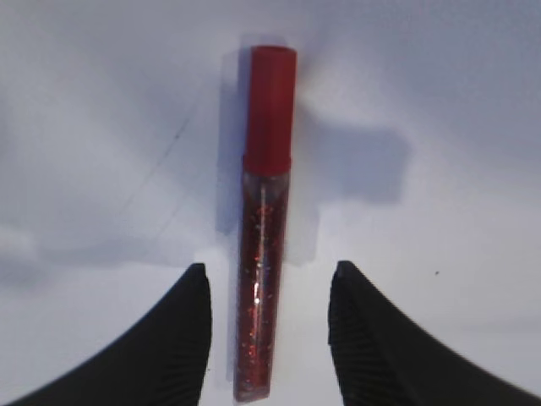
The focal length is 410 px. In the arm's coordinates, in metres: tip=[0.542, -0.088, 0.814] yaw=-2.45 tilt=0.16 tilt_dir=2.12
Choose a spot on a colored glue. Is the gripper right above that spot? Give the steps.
Colored glue: pixel (265, 254)
Going straight down, the gripper lands at: (268, 253)
Error right in the picture ≈ -0.001 m
Error up in the picture ≈ 0.000 m
Picture right, in the arm's axes = (cos(yaw), sin(yaw)) = (cos(-2.45), sin(-2.45)) = (-0.770, -0.638)
Picture up, in the arm's axes = (-sin(yaw), cos(yaw)) = (0.638, -0.770)
Move = error right · picture right + error up · picture up = -0.001 · (-0.770, -0.638) + 0.000 · (0.638, -0.770) = (0.001, 0.001) m
Target = tip + move = (0.542, -0.088) + (0.001, 0.001) = (0.543, -0.087) m
Length of the move = √(0.001² + 0.001²) = 0.001 m
Lined up (within 0.02 m)? 0.001 < 0.02, so yes
